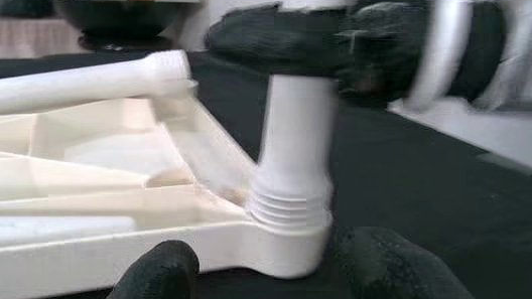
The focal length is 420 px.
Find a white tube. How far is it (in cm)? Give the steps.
Position in the image: (159, 71)
Opposite edges: (51, 73), (56, 105)
Size in pixels = sqrt((56 - 51)^2 + (105 - 73)^2) = 32 px
True size ≈ 3.3 cm
Depth = focal length * true size / size in pixels = 420 * 3.3 / 32 = 43.3 cm
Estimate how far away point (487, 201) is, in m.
0.40
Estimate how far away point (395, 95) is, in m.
0.21
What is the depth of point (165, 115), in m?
0.45
